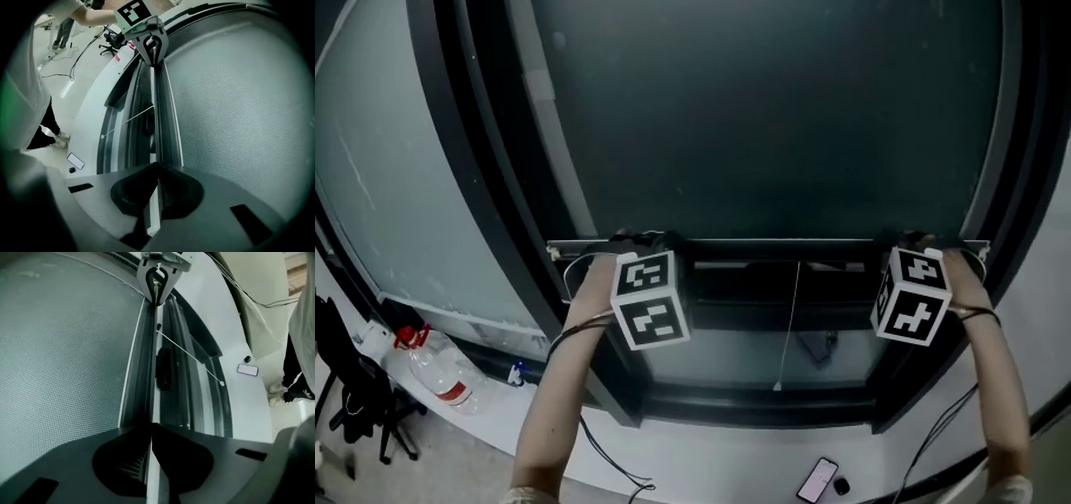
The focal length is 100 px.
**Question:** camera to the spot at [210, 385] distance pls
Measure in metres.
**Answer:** 0.778 meters

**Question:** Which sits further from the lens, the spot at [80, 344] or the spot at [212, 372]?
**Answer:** the spot at [212, 372]

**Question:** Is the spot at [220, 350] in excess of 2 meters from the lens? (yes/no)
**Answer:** no

